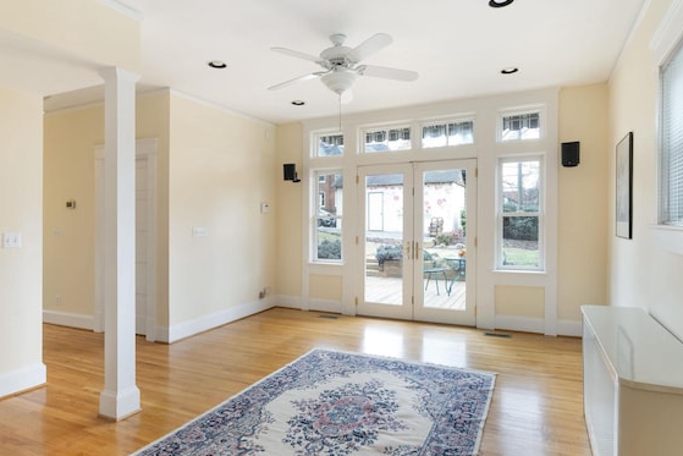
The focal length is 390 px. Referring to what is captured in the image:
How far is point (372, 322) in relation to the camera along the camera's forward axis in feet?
17.2

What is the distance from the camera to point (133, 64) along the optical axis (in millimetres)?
2804

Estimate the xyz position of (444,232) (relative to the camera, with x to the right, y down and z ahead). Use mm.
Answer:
(1364, 67, 5128)

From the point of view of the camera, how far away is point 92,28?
2.57m

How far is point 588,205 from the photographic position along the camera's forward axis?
4379 mm

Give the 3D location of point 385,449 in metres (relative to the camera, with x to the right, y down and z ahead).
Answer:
(0.26, 1.31, 2.28)

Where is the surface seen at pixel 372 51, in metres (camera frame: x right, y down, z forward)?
(0.21, -1.21, 2.68)

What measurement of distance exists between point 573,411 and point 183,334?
13.0 ft

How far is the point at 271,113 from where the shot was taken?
216 inches

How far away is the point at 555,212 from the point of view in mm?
4514

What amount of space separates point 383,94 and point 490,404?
3.51m

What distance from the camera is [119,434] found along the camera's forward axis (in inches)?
97.6

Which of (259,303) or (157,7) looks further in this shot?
(259,303)

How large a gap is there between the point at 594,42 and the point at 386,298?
3.71m

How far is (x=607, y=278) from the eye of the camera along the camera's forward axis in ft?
13.8

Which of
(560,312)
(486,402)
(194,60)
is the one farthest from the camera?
(560,312)

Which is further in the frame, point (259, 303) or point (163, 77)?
point (259, 303)

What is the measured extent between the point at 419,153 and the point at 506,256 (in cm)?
174

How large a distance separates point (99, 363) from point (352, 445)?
9.24 ft

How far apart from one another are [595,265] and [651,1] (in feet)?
9.11

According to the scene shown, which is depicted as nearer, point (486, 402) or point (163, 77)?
point (486, 402)

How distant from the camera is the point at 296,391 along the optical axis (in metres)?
3.07

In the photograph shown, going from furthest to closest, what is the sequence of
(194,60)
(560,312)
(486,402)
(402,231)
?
(402,231), (560,312), (194,60), (486,402)
